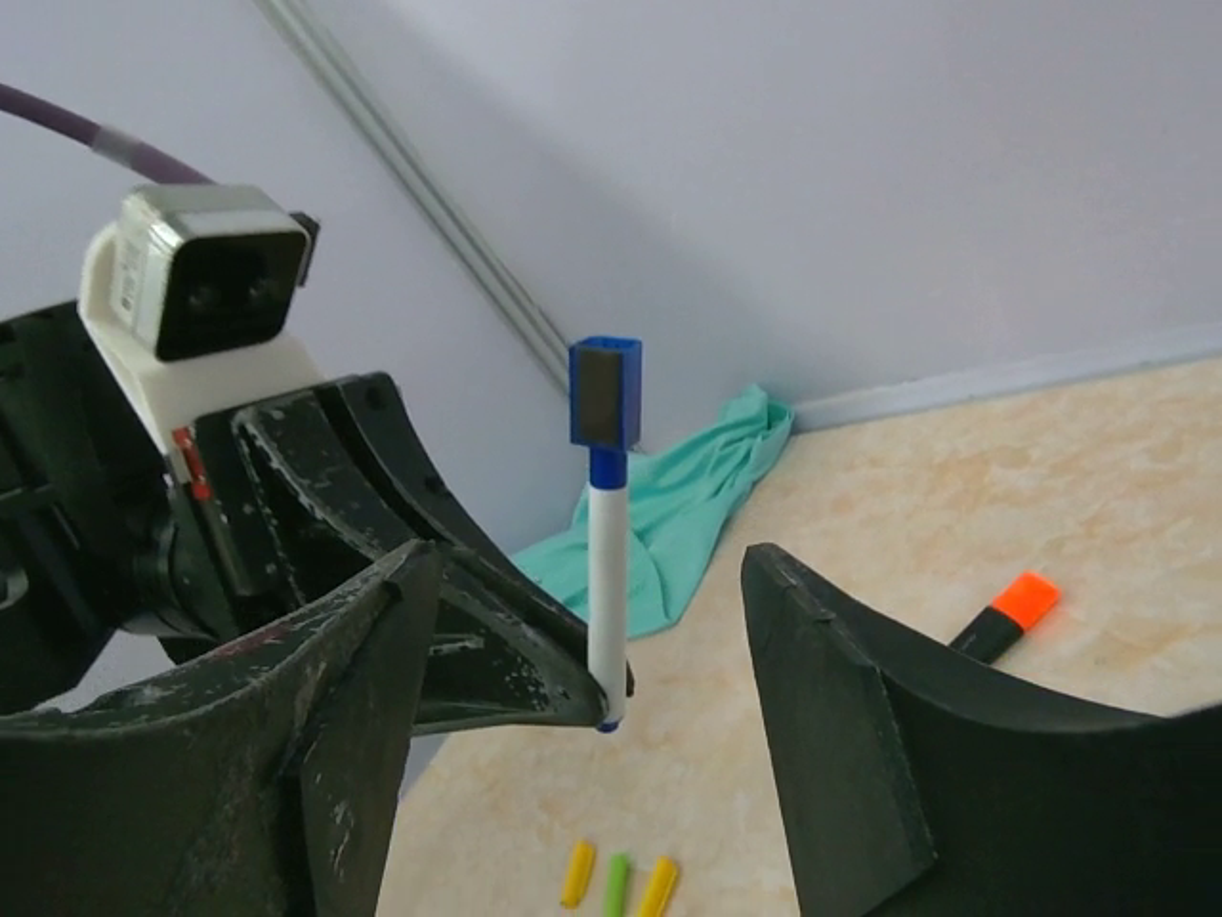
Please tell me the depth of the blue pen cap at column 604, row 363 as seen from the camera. about 15.5 cm
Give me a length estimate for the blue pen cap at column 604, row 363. about 2.4 cm
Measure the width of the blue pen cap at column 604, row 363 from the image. about 1.5 cm
